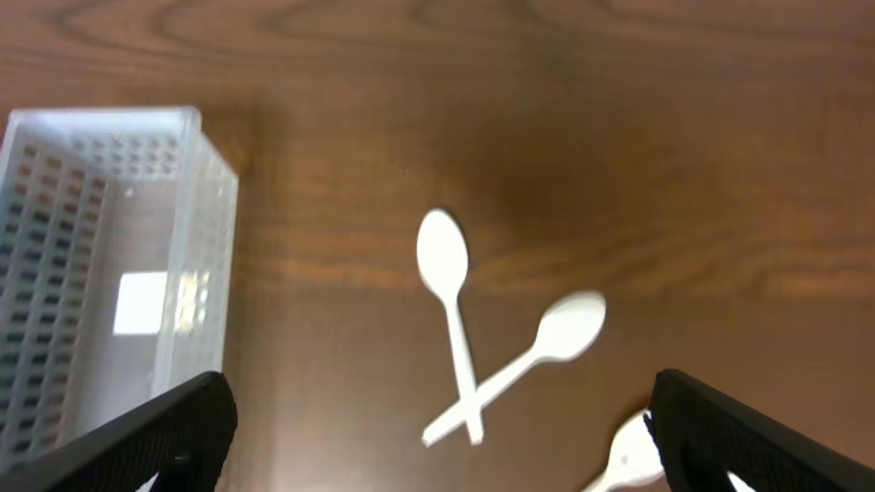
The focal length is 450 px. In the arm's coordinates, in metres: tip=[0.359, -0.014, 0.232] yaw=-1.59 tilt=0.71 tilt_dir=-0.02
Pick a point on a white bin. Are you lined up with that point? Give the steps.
White bin: pixel (119, 186)
Where the gripper would land if lowered straight down: (433, 382)
Offset right in the picture: about -0.260 m
Offset up in the picture: about 0.150 m
Picture right, in the arm's axes = (cos(yaw), sin(yaw)) = (cos(-1.59), sin(-1.59)) = (-0.019, -1.000)
Picture up, in the arm's axes = (-sin(yaw), cos(yaw)) = (1.000, -0.019)
Move = offset right * picture right + offset up * picture up = -0.260 * (-0.019, -1.000) + 0.150 * (1.000, -0.019) = (0.155, 0.257) m
Target = tip + move = (0.359, -0.014) + (0.155, 0.257) = (0.514, 0.243) m
Length of the move = sqrt(0.155^2 + 0.257^2) = 0.300 m
Lined up (within 0.02 m)? 0.300 >= 0.02, so no
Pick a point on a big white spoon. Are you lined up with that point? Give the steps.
Big white spoon: pixel (633, 470)
Where the gripper would land if lowered straight down: (433, 382)
Offset right in the picture: about 0.142 m
Offset up in the picture: about -0.059 m
Picture right, in the arm's axes = (cos(yaw), sin(yaw)) = (cos(-1.59), sin(-1.59)) = (-0.019, -1.000)
Picture up, in the arm's axes = (-sin(yaw), cos(yaw)) = (1.000, -0.019)
Move = offset right * picture right + offset up * picture up = 0.142 * (-0.019, -1.000) + (-0.059) * (1.000, -0.019) = (-0.062, -0.141) m
Target = tip + move = (0.359, -0.014) + (-0.062, -0.141) = (0.297, -0.155) m
Length of the move = sqrt((-0.062)^2 + (-0.141)^2) = 0.154 m
Lined up (within 0.02 m)? 0.154 >= 0.02, so no
